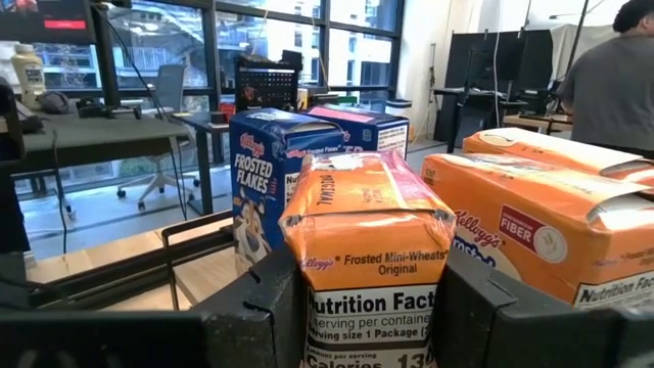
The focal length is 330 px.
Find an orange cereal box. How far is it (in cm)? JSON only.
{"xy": [366, 223], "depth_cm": 7.6}
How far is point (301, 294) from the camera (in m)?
0.08
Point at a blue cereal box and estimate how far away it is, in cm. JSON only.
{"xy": [276, 136], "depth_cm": 17.3}
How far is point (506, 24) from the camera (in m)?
3.97
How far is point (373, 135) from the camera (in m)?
0.22
